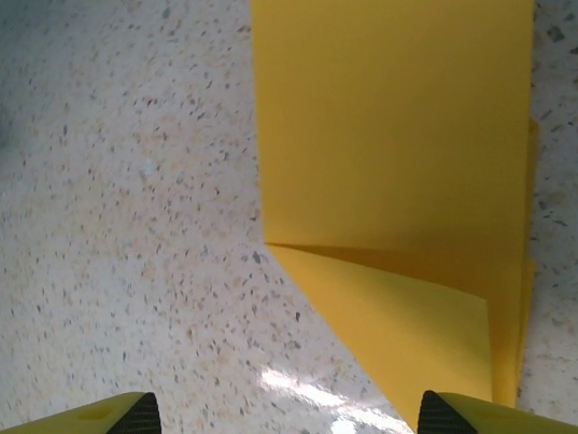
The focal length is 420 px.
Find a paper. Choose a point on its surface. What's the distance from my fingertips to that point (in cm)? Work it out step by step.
Where the fingertips would meet: pixel (289, 414), depth ≈ 9.3 cm
Paper: pixel (395, 139), depth ≈ 13.3 cm
Ahead = object depth - fingertip depth = 13.3 - 9.3 = 4.0 cm
Right of the fingertips ≈ 3.4 cm
Down from the fingertips ≈ -7.2 cm
Distance = √(ahead² + right² + down²) = √(4.0² + 3.4² + (-7.2)²) = 8.9 cm
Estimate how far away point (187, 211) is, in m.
0.191
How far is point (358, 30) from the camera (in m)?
0.140
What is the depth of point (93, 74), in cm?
21.2
